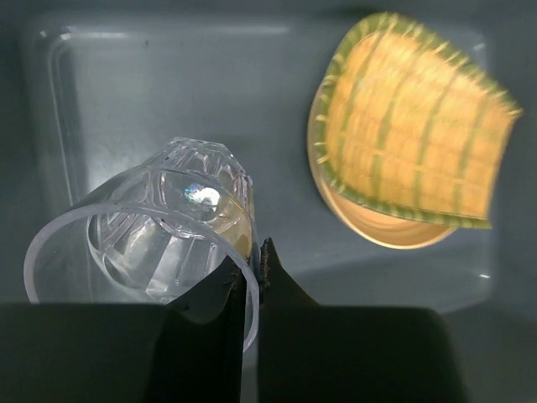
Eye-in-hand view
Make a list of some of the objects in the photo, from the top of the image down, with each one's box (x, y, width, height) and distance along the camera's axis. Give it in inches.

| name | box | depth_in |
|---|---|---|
| woven bamboo basket | [313, 13, 209, 215] | 12.1 |
| orange plate | [307, 96, 149, 153] | 12.7 |

